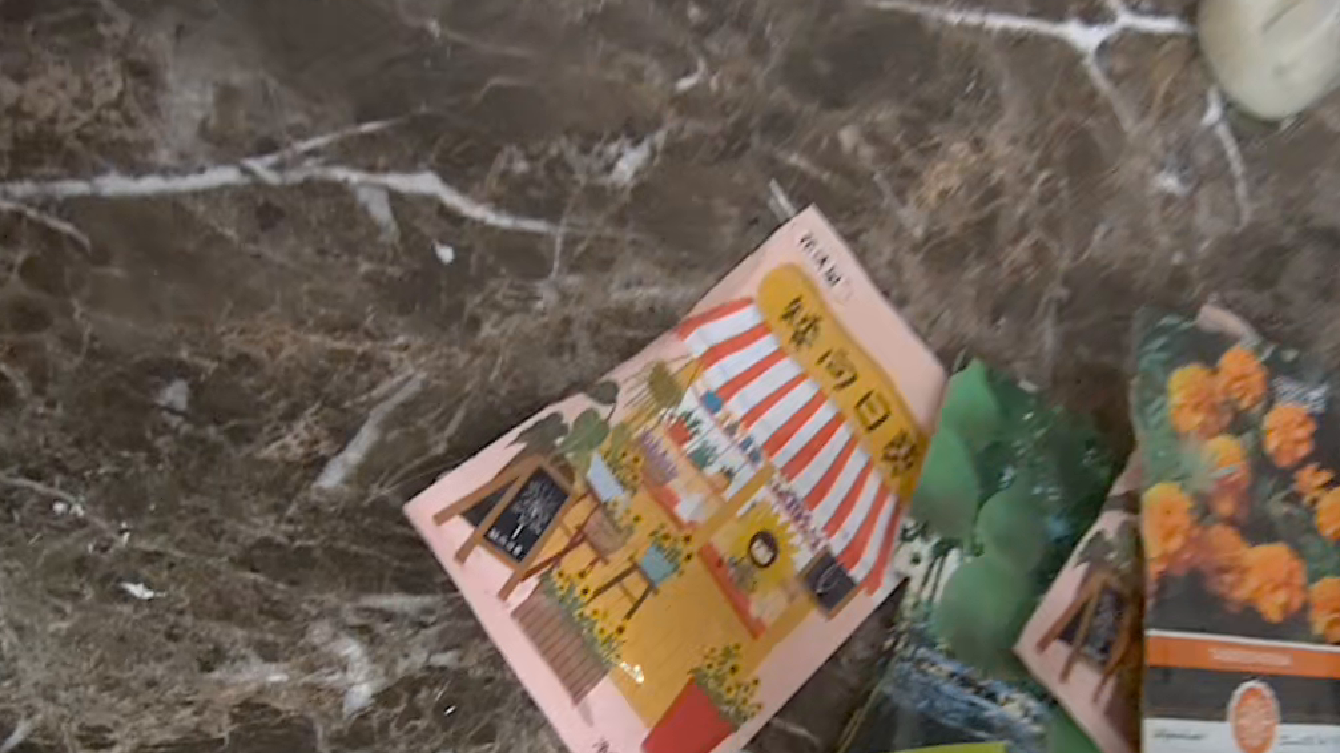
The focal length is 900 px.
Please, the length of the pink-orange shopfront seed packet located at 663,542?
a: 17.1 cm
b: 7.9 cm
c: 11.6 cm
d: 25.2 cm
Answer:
a
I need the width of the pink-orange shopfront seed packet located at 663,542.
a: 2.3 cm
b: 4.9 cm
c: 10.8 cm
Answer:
c
